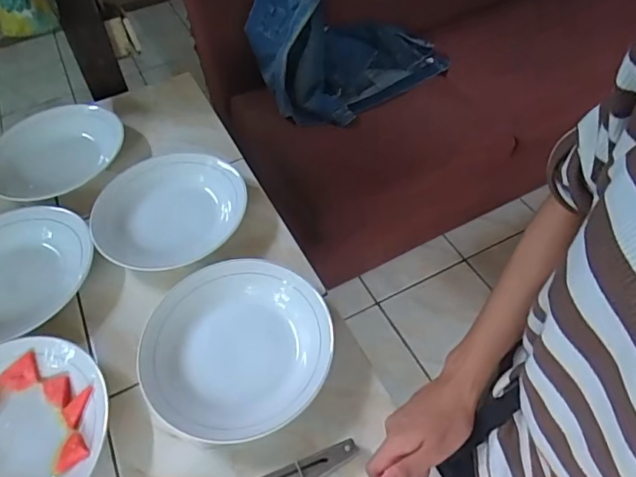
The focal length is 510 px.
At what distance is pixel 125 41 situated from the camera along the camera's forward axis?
0.975 meters

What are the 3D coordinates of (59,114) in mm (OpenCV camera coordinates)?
(-449, -216, 861)

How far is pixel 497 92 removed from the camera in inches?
58.55

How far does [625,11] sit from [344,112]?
3.263 feet

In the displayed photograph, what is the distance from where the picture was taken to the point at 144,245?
71.5 centimetres

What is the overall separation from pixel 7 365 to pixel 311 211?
0.848 metres

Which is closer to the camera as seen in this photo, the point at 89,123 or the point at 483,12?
the point at 89,123

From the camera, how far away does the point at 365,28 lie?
147.0cm

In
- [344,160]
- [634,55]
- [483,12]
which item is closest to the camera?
[634,55]

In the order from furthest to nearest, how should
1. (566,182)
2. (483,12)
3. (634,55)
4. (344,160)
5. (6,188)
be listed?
(483,12) > (344,160) > (6,188) > (566,182) > (634,55)

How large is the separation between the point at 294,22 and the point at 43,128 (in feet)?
2.301

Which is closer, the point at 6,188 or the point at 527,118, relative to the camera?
the point at 6,188

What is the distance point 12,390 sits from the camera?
0.595 meters

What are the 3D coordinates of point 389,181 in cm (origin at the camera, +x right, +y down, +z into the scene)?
(19.5, -15.7, 138.8)

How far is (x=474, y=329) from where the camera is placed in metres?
0.480

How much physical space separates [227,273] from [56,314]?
0.718 ft

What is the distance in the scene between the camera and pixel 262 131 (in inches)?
51.31

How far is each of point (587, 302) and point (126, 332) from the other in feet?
1.838

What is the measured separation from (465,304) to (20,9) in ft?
4.074

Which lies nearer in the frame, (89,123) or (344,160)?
(89,123)

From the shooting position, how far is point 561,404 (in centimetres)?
29.6

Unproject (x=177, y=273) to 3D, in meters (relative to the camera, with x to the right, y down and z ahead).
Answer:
(-0.184, 0.045, 0.667)

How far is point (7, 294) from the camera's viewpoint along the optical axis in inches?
26.32
